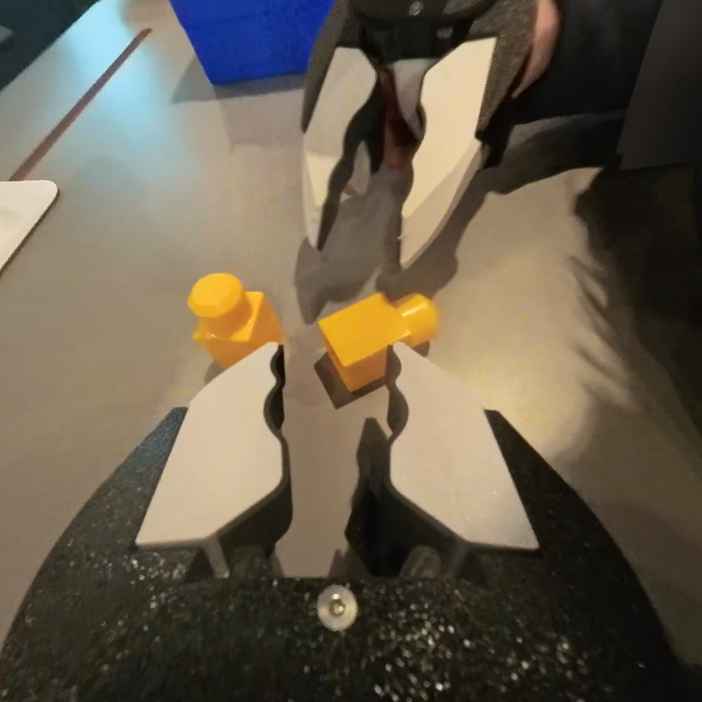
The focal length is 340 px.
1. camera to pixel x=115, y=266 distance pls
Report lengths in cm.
26.5 cm.
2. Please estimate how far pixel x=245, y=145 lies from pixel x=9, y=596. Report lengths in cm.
They're about 36.7 cm apart.
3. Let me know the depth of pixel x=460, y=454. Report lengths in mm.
About 80 mm.
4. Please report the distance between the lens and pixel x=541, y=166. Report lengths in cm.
Depth: 26.7 cm.
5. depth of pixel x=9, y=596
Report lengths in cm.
The depth is 15.2 cm.
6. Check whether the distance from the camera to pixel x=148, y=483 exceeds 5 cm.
Yep
